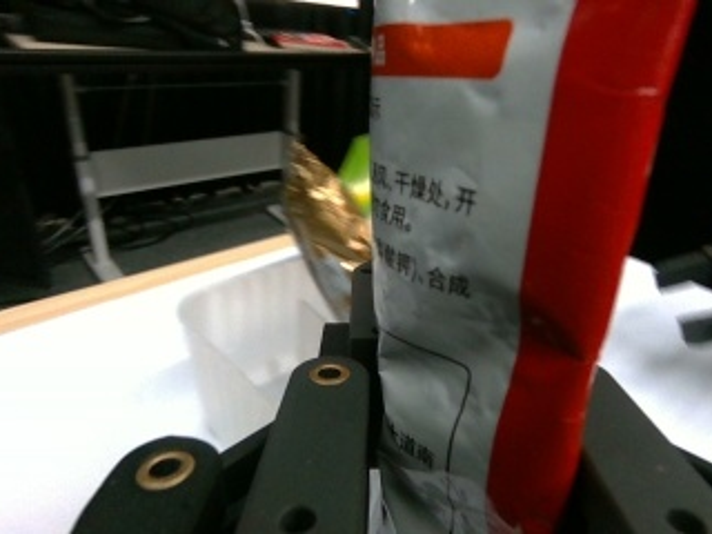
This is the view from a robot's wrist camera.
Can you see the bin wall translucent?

Yes.

